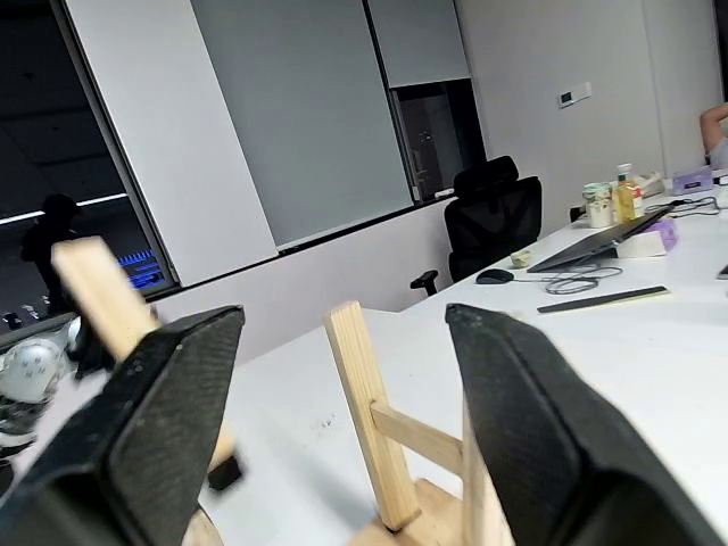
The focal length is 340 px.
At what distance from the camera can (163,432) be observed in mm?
62

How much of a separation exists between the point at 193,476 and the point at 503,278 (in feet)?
3.19

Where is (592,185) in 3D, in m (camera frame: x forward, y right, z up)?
(1.148, 0.775, 0.354)

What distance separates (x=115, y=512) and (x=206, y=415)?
25 mm

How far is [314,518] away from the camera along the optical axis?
0.39 meters

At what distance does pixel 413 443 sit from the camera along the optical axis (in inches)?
10.11

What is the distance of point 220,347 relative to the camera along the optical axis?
3.33 inches

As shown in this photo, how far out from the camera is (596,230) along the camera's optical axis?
1.14 m

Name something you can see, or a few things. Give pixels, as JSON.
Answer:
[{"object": "office chair", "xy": [491, 222]}]

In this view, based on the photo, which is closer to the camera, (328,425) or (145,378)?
(145,378)

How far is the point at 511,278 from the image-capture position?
929 millimetres

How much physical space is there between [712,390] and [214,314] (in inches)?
21.37

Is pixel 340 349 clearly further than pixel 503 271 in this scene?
No

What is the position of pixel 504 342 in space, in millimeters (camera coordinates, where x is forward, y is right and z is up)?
(69, 29, -10)

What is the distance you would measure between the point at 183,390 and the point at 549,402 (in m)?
0.07

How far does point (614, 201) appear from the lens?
1.10m

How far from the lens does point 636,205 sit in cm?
105.6

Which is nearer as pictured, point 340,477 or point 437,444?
point 437,444
